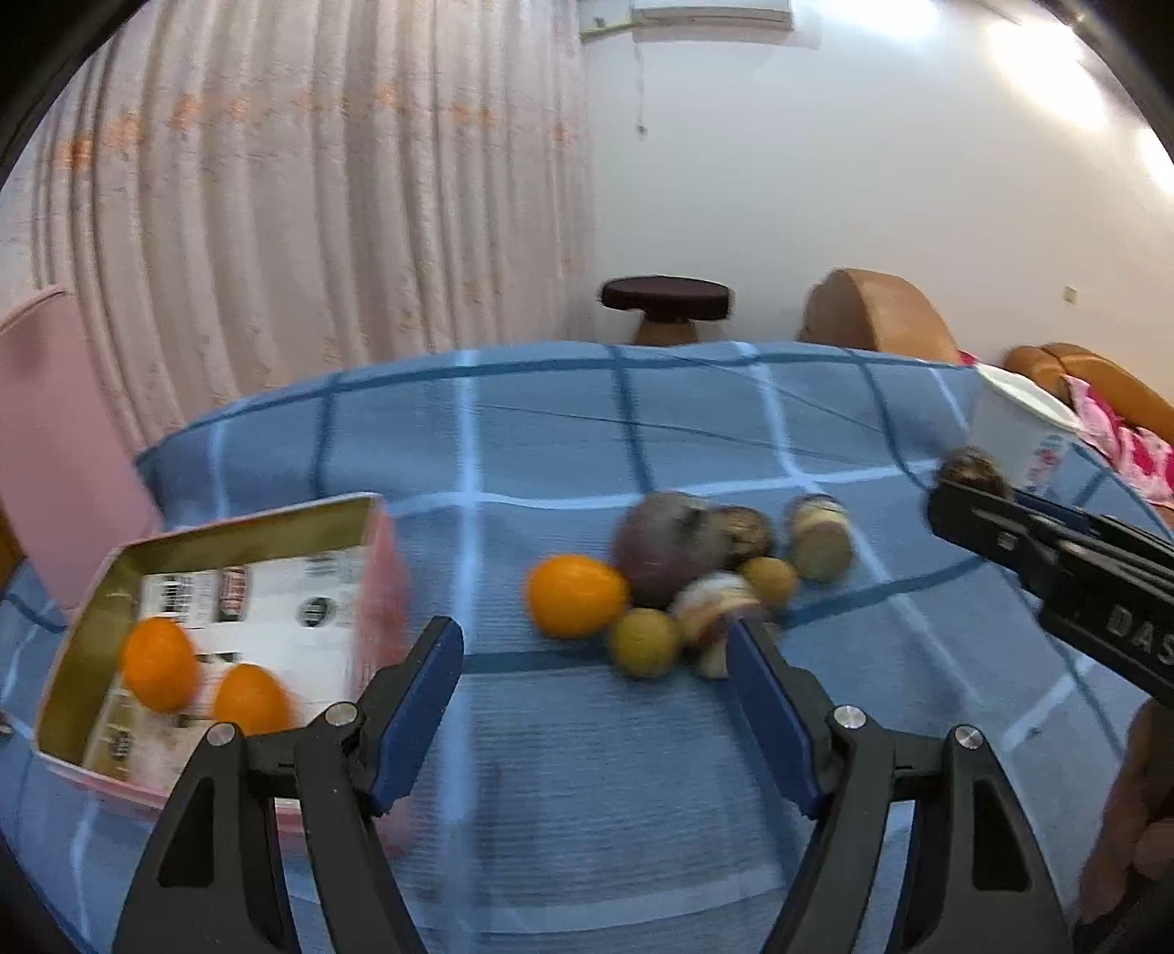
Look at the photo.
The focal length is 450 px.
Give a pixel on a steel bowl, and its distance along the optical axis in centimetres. I can't spot any steel bowl.
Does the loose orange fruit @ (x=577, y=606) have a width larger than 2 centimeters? yep
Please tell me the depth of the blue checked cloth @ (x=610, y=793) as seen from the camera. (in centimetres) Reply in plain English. It's 12.9 centimeters away.
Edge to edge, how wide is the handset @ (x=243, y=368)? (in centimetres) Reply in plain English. I don't see the handset anywhere in the frame.
